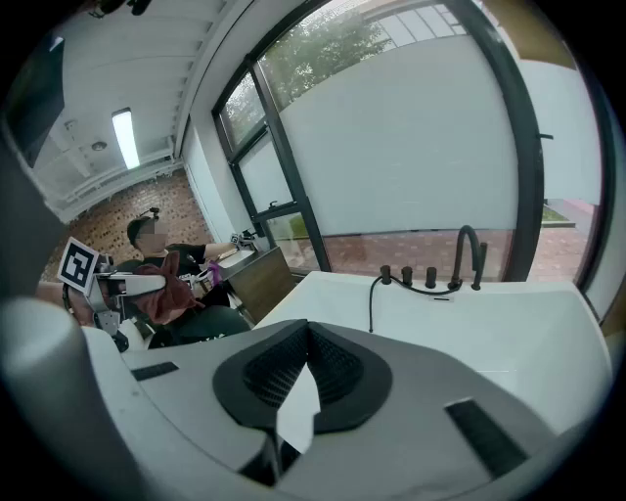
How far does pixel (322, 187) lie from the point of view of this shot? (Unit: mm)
roughly 1158 millimetres
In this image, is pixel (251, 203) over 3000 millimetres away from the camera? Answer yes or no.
no
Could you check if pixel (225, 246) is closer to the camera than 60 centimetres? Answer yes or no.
no
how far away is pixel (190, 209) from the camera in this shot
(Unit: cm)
roughly 238.3 centimetres
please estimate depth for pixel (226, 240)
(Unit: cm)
roughly 219.9 centimetres
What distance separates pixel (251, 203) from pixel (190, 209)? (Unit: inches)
roughly 65.7 inches
